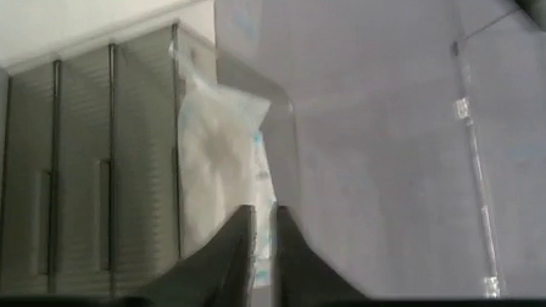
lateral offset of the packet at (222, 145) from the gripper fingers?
Left 3.1 centimetres
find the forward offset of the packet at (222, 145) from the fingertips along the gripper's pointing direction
11.4 centimetres
